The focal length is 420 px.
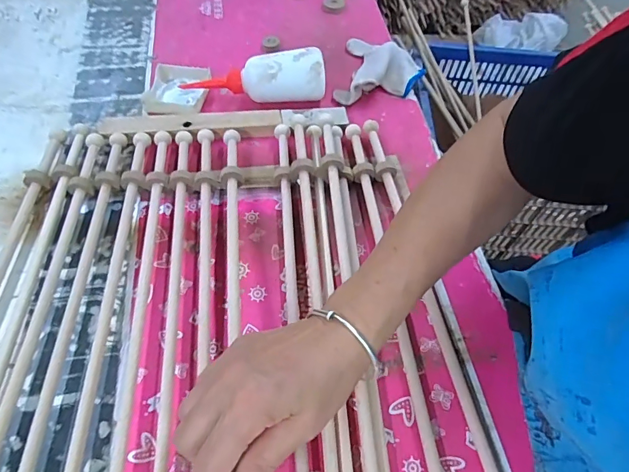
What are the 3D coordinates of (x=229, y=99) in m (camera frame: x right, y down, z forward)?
(-0.106, -0.171, 0.526)

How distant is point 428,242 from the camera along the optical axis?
29.2cm

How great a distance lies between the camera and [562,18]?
1281 mm

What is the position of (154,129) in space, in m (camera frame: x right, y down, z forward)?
(-0.183, -0.122, 0.481)

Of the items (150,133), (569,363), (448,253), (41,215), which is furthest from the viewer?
(150,133)

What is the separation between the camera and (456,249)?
0.30 meters

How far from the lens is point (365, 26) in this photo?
0.62 metres

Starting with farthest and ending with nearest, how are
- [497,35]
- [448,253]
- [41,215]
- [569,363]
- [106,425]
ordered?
[497,35], [41,215], [106,425], [448,253], [569,363]

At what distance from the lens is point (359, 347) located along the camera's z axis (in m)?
0.27

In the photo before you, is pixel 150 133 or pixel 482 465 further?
pixel 150 133

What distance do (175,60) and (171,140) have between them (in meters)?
0.16

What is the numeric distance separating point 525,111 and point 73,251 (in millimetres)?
406

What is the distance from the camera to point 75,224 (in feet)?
1.38

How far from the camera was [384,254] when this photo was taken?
299 mm

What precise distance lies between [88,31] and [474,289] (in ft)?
2.03

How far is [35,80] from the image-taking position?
535 mm

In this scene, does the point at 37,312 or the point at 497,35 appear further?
the point at 497,35

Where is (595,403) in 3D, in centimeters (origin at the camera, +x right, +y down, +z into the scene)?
(12.3, 7.3, 18.3)

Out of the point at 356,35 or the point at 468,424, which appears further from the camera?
the point at 356,35

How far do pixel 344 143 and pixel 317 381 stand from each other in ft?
1.05

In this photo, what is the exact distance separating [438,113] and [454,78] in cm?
19.8

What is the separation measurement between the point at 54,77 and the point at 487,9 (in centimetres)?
145.4

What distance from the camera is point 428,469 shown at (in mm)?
320
